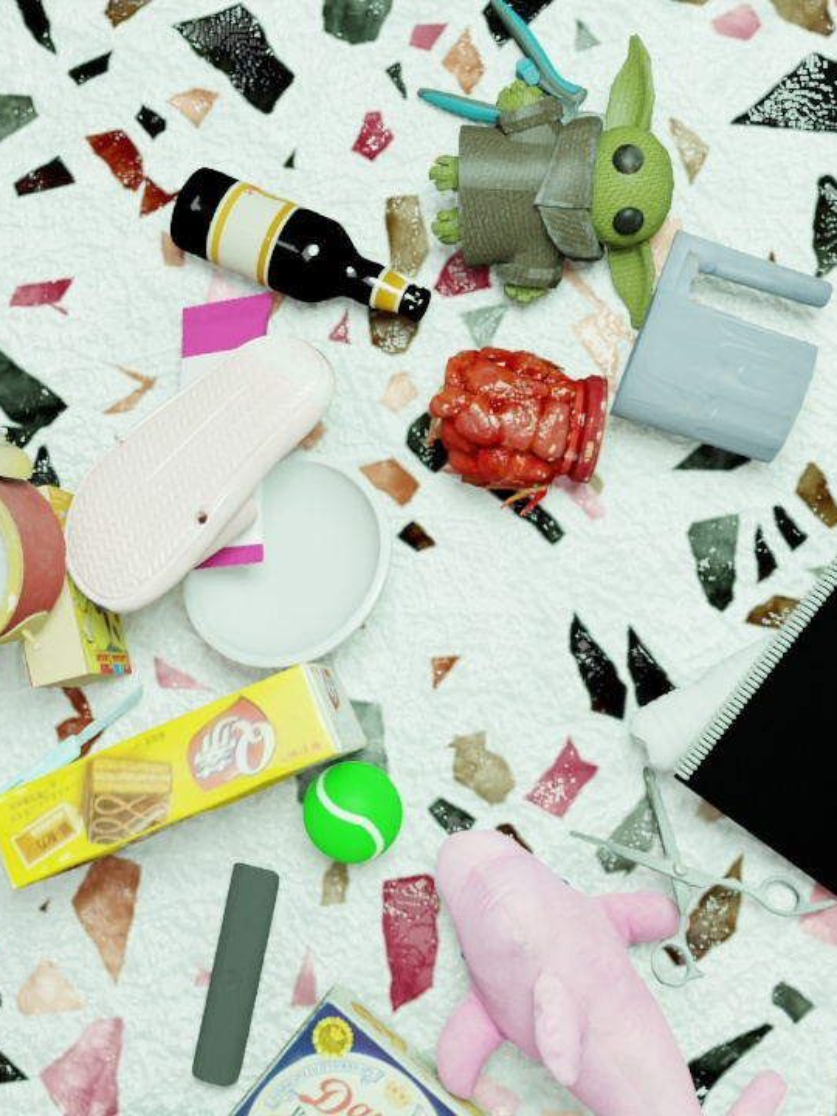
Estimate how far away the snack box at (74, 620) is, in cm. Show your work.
Edges: (44, 486), (82, 685)
Real span across the line of sight ≈ 13.7 cm
Apparent span = √((82 - 44)² + (685 - 486)²) = 203 px
Focal length ≈ 1420 px
Depth = focal length · real span / apparent span = 1420 · 13.7 / 203 = 95.8 cm
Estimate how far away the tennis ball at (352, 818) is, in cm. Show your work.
Edges: (352, 760), (352, 864)
Real span across the line of sight ≈ 6.8 cm
Apparent span = 864 - 760 = 104 px
Depth = focal length · real span / apparent span = 1420 · 6.8 / 104 = 92.8 cm
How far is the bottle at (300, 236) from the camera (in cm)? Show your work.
Edges: (176, 200), (428, 309)
Real span across the line of sight ≈ 18.5 cm
Apparent span = √((428 - 176)² + (309 - 200)²) = 275 px
Depth = focal length · real span / apparent span = 1420 · 18.5 / 275 = 95.5 cm
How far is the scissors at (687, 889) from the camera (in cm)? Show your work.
Edges: (571, 834), (835, 904)
Real span across the line of sight ≈ 16.9 cm
Apparent span = √((835 - 571)² + (904 - 834)²) = 273 px
Depth = focal length · real span / apparent span = 1420 · 16.9 / 273 = 87.9 cm
